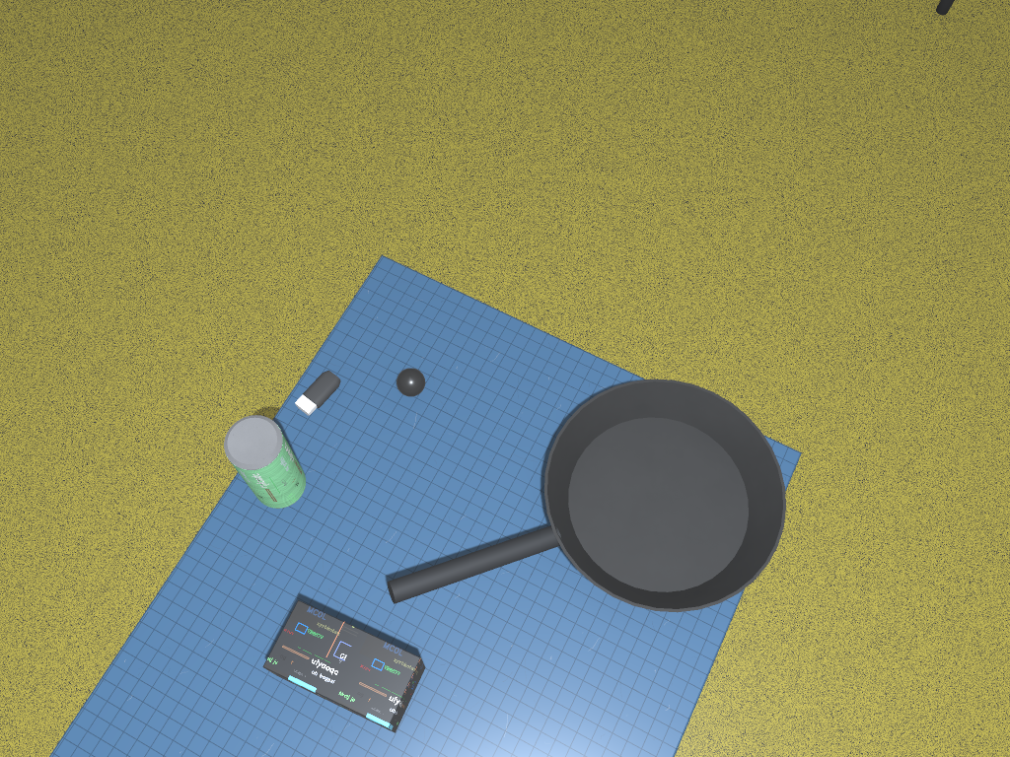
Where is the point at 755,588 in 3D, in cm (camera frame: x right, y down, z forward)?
(45.3, 38.1, 176.4)

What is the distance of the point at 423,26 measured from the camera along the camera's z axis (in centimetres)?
227.5

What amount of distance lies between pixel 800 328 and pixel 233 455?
4.580 feet

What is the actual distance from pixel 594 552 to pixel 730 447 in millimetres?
183

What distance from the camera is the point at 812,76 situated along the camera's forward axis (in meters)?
2.236

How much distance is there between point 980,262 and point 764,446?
1326 mm

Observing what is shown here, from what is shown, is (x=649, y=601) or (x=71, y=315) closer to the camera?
(x=649, y=601)

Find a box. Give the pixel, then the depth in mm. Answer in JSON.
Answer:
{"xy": [345, 665], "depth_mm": 866}

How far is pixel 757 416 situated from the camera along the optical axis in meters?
1.898

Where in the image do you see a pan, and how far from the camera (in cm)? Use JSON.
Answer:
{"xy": [649, 501], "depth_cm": 100.3}

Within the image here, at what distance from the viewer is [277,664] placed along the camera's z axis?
0.865 metres

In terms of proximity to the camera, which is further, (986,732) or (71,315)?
(71,315)

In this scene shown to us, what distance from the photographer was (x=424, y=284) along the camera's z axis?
1.104 metres

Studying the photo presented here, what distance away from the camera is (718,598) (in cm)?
92.6

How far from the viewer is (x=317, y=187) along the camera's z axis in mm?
2091

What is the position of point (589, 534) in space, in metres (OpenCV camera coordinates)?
(0.086, 0.159, 0.988)

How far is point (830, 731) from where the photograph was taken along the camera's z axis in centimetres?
166.9

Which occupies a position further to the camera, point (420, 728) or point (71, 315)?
point (71, 315)

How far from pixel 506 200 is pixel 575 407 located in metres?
1.121
